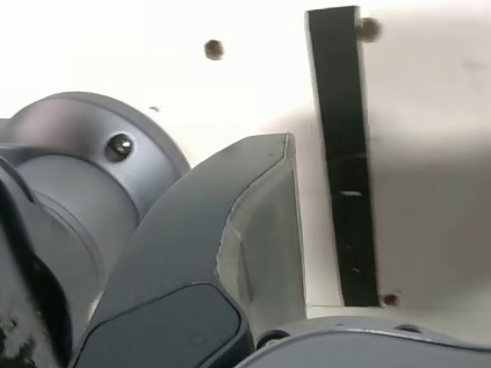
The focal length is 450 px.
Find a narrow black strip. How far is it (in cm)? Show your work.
Position in the image: (345, 168)
Edges: (325, 158), (367, 155)
Span in pixels = sqrt((367 - 325)^2 + (158 - 155)^2) = 42 px
Real span ≈ 1.8 cm
Depth = focal length * real span / span in pixels = 450 * 1.8 / 42 = 19.3 cm
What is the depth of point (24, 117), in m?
0.205
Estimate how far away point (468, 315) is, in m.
0.230
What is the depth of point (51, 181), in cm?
18.1
